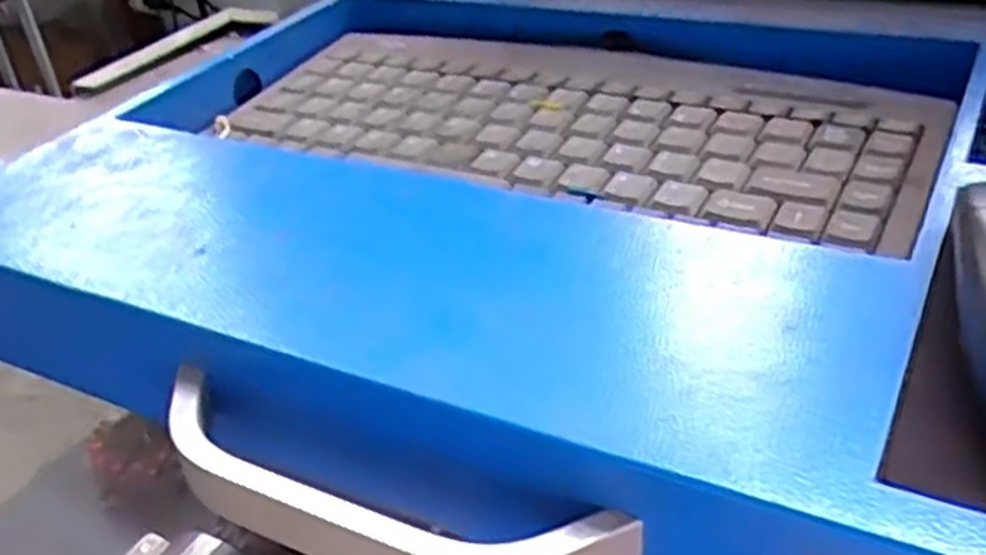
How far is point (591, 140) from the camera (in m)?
0.378
